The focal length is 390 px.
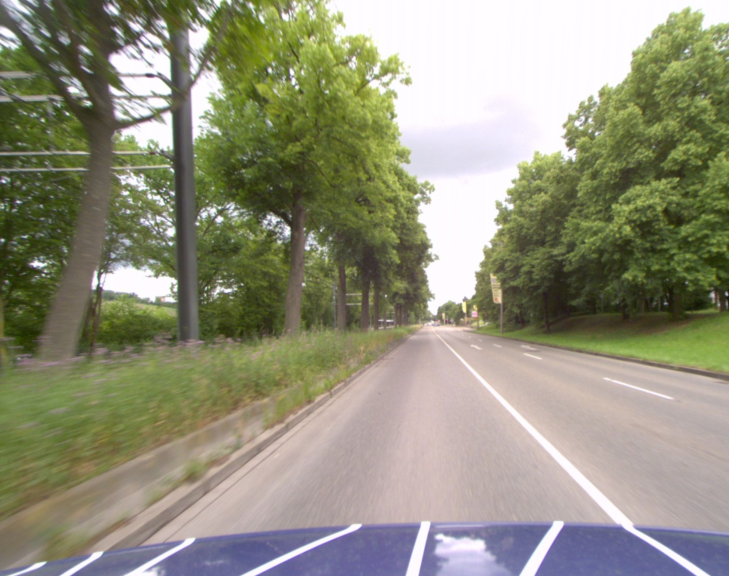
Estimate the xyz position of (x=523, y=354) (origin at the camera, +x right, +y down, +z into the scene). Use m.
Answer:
(8.05, 3.32, 18.52)

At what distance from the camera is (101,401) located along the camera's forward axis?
14.1 feet

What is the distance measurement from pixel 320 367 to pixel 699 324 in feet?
63.9

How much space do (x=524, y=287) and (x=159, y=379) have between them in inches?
1491

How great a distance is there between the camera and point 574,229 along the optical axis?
2413cm

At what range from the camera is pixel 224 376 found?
18.9 feet

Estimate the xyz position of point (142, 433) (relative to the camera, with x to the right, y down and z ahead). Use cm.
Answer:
(-213, 145, 415)

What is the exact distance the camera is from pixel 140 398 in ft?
17.1

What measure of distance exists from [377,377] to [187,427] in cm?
820

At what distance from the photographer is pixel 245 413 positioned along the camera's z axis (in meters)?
5.86

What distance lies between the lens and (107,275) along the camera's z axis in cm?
2433

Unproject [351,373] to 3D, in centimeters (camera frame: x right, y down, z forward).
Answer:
(-30, 254, 1164)

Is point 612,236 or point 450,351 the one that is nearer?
point 612,236

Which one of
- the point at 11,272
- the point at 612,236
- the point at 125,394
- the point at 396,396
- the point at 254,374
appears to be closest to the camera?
the point at 125,394

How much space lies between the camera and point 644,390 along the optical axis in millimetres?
8178

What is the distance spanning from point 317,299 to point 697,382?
56.3 m

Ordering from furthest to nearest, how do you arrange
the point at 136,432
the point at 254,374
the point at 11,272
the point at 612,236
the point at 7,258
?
1. the point at 11,272
2. the point at 7,258
3. the point at 612,236
4. the point at 254,374
5. the point at 136,432

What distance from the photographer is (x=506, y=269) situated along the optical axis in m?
36.1

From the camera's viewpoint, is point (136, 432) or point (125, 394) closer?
point (136, 432)

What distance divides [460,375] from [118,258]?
21194 mm

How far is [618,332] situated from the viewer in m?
23.8

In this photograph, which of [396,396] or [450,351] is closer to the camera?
[396,396]

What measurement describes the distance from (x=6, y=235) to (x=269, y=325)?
93.8 ft
